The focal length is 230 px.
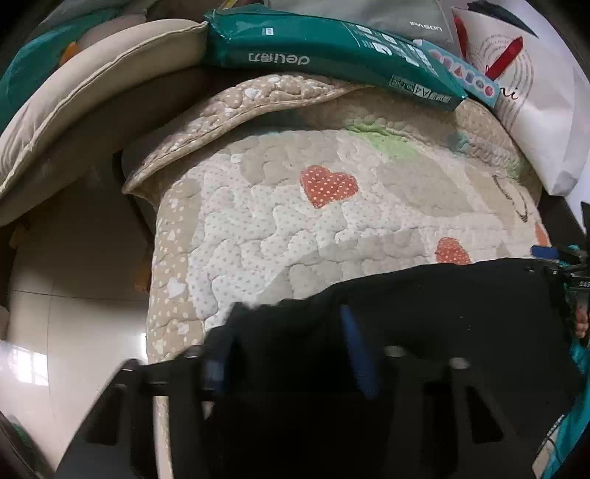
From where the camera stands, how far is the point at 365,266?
138mm

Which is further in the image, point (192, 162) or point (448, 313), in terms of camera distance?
point (192, 162)

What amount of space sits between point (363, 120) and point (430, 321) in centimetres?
22.6

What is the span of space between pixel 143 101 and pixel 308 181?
16.6 centimetres

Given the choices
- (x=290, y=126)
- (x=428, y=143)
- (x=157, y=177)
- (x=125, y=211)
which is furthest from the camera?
(x=125, y=211)

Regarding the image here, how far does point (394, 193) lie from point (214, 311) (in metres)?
0.165

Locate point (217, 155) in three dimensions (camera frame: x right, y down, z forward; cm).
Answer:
(-6.3, -7.5, 16.7)

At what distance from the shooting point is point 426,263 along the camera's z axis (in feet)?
0.490

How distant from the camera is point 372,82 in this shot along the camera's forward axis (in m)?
0.194

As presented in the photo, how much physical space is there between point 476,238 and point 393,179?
11.2 cm

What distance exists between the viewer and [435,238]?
0.533 feet

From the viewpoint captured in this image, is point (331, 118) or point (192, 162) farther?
point (331, 118)

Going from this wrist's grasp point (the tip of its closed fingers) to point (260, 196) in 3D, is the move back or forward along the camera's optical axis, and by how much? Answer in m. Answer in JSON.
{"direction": "forward", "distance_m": 0.022}

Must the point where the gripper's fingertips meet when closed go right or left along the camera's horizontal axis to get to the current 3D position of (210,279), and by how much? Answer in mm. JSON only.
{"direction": "left", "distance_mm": 49}

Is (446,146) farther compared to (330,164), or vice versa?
(446,146)

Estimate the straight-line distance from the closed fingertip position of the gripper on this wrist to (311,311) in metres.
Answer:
0.022

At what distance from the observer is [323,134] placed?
8.09 inches

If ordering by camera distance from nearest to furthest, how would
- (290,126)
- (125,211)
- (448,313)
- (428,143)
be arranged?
(448,313)
(290,126)
(428,143)
(125,211)

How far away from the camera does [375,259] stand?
0.142m

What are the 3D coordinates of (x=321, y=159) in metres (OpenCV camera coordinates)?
(0.023, -0.074, 0.179)

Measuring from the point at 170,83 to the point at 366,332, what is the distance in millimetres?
241

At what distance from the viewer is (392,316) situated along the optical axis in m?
0.113

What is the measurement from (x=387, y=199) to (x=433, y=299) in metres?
0.088

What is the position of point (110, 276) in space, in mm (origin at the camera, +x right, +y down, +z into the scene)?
(-446, 70, 416)

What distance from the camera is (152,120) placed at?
15.7 centimetres

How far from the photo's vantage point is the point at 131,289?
0.418 m

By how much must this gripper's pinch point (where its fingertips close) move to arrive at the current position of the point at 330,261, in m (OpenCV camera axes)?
(0.022, -0.027, 0.006)
